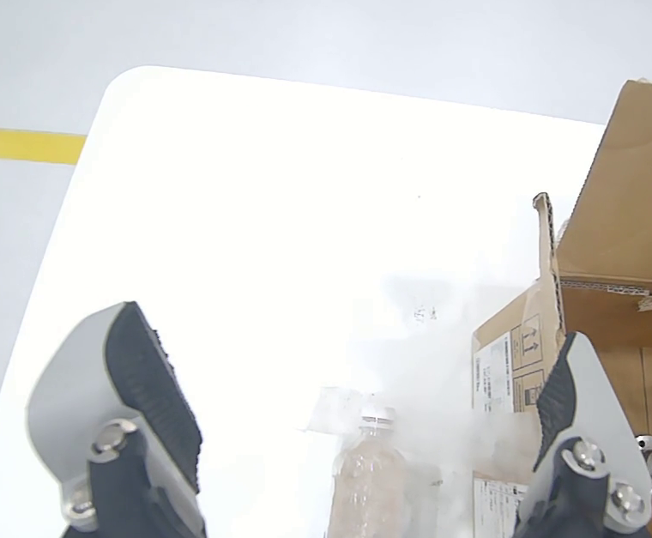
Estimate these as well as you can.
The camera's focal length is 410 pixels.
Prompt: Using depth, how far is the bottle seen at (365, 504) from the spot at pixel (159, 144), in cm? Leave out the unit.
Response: 45.1

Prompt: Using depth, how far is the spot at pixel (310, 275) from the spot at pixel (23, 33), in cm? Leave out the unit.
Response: 160.2

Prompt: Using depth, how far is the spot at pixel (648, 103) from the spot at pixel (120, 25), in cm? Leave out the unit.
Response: 164.4

